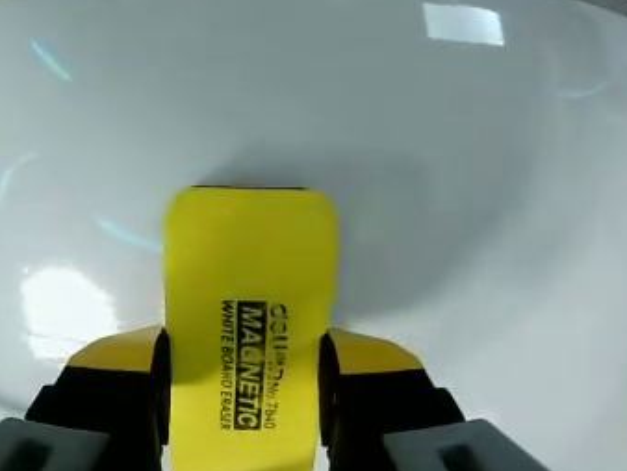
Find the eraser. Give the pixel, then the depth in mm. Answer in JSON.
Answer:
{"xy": [251, 303], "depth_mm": 100}

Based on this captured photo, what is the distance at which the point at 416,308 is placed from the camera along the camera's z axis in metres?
0.149

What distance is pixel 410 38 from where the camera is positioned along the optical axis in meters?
0.135

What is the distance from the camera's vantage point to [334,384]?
0.084 meters

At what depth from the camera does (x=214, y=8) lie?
0.121 m

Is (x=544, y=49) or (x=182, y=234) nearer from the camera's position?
(x=182, y=234)

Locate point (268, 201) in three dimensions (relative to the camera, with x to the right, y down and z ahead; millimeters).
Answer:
(-12, -9, 99)

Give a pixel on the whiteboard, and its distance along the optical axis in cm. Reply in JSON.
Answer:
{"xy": [422, 121], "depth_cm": 13.9}

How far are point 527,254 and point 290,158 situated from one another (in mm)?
113

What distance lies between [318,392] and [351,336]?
0.71 inches

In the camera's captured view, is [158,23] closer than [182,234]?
No

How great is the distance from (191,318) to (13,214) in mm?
88

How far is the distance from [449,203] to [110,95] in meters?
0.133

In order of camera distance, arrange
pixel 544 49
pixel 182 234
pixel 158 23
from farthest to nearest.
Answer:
pixel 544 49 → pixel 158 23 → pixel 182 234

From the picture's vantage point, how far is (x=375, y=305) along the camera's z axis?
0.145 m

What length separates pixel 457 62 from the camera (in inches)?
5.48

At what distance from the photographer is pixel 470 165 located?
14.5 centimetres

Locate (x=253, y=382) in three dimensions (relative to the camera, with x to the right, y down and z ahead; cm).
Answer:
(-1.5, 4.1, 10.1)

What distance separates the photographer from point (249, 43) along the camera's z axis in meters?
0.125
